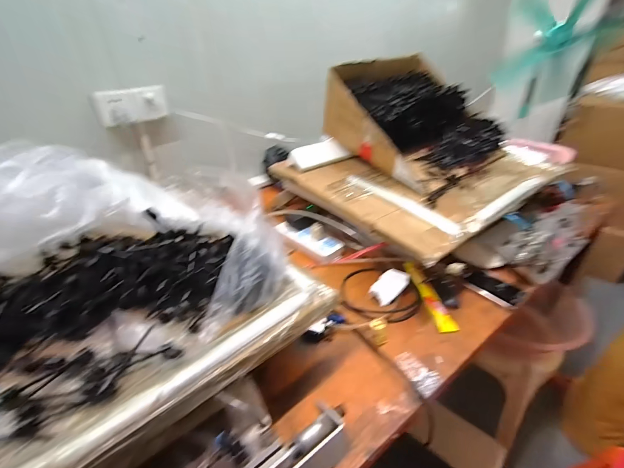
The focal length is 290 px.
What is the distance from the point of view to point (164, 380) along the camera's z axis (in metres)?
0.32

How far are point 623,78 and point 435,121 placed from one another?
1.51 metres

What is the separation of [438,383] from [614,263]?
185.0cm

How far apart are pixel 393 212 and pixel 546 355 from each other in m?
0.62

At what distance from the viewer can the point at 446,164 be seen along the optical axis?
2.614 ft

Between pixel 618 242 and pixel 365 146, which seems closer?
pixel 365 146

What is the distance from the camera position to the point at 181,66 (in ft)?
2.71

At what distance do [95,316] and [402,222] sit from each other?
1.841 feet

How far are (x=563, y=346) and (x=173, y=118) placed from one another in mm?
1263

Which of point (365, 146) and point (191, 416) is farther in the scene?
point (365, 146)

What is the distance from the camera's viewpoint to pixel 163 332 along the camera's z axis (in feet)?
1.24

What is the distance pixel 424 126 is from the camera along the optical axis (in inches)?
32.35

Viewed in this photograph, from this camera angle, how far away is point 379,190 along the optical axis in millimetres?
731

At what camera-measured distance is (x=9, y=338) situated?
36.9 cm

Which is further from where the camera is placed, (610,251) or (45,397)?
(610,251)

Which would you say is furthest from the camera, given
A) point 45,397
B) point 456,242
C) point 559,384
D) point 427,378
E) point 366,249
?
point 559,384

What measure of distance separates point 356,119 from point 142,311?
64.8 centimetres

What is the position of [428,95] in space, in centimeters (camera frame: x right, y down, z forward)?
(31.5, -37.3, 78.3)

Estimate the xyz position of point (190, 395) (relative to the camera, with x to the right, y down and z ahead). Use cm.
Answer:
(-13.3, 17.7, 31.7)

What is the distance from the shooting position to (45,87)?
945mm

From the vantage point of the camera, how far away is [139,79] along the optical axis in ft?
2.61

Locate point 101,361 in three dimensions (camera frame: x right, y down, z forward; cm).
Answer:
(-25.6, 15.5, 35.2)

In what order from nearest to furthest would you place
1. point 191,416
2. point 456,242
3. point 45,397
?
point 45,397 < point 191,416 < point 456,242
